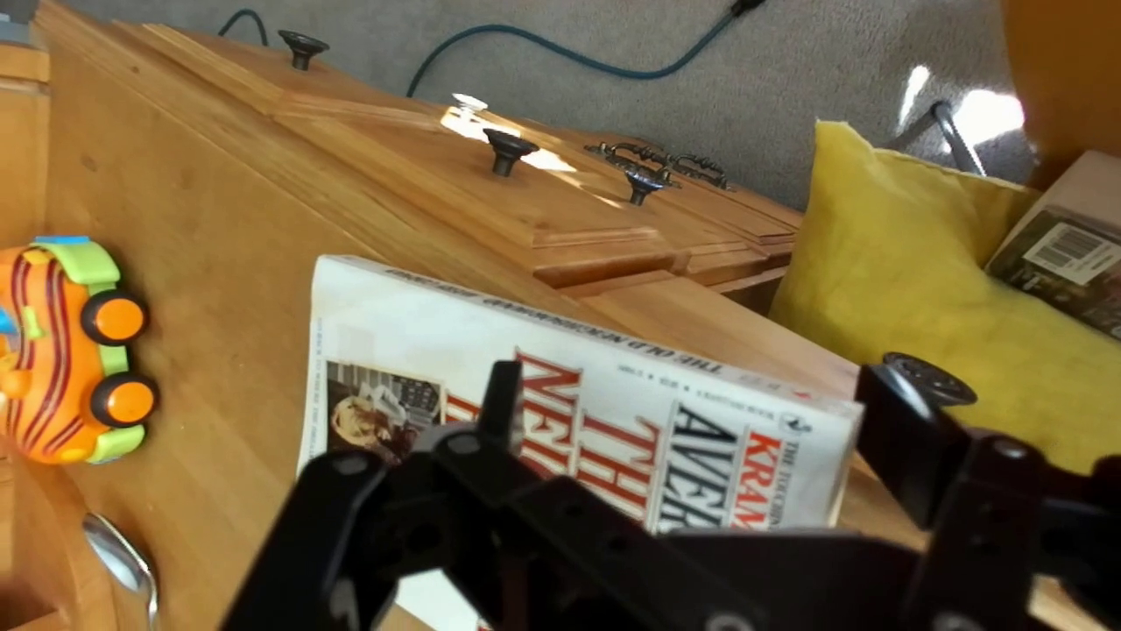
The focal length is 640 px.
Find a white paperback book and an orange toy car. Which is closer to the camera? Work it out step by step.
White paperback book: pixel (411, 324), depth ≈ 19.9 cm
Orange toy car: pixel (61, 359), depth ≈ 32.2 cm
Depths: 19.9 < 32.2
Closer: white paperback book
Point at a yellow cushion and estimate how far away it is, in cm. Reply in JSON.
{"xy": [876, 244], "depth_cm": 37.4}
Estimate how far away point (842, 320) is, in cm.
37.7
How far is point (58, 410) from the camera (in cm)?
32.0
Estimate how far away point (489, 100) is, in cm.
116.9
